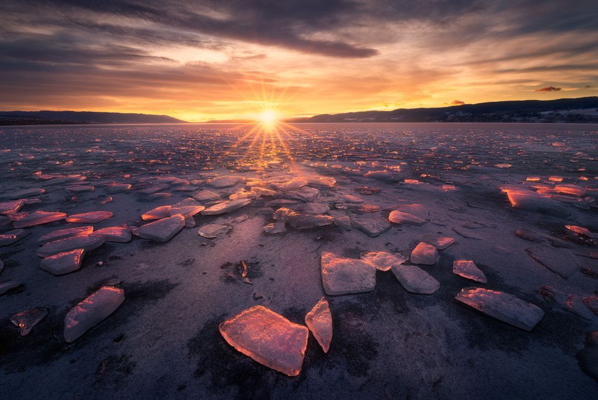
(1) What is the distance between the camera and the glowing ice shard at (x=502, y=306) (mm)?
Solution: 1030 millimetres
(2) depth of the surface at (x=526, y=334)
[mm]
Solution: 953 millimetres
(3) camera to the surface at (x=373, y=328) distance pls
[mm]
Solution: 976 millimetres
